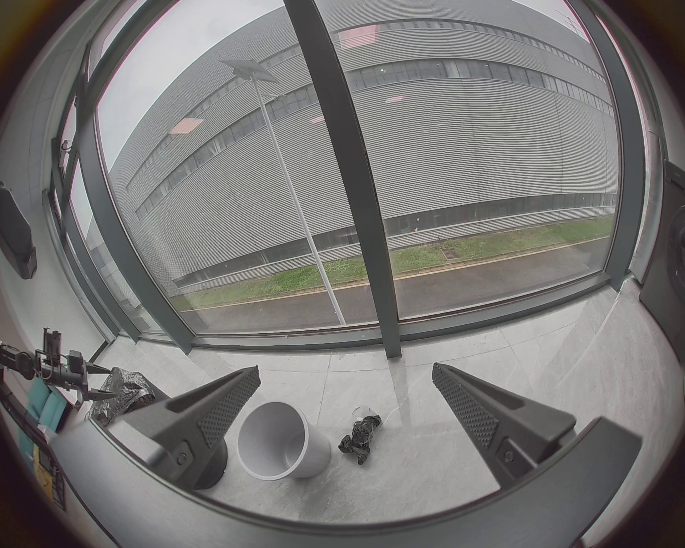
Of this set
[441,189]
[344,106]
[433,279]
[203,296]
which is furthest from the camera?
[203,296]

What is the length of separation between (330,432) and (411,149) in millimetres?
952

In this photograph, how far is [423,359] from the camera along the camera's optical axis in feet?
2.21

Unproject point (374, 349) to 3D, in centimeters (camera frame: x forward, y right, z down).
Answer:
(78.8, 14.3, 33.5)

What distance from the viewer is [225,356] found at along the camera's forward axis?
3.188ft

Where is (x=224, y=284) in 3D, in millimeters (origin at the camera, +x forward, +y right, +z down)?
(816, -581, 46)

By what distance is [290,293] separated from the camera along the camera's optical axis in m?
0.80

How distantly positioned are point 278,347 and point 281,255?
52.5 centimetres

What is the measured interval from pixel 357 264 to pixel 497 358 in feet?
2.22

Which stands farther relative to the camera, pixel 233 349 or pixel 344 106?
pixel 233 349

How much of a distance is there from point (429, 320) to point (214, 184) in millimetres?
1043

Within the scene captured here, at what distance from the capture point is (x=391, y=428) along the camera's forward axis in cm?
49.4

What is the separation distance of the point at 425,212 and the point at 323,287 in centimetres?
47.6

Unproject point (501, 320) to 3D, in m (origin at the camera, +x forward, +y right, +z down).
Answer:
(0.651, 0.709, 0.202)

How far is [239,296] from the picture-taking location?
847mm

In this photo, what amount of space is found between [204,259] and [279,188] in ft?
1.74

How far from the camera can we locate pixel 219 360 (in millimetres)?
958

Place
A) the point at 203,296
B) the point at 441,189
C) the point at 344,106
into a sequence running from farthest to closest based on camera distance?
the point at 203,296 > the point at 441,189 > the point at 344,106

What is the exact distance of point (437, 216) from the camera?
542mm

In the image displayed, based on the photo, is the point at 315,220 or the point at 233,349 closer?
the point at 315,220

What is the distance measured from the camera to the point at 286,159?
514mm

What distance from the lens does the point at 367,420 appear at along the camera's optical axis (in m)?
0.49

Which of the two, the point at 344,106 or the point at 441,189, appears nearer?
the point at 344,106
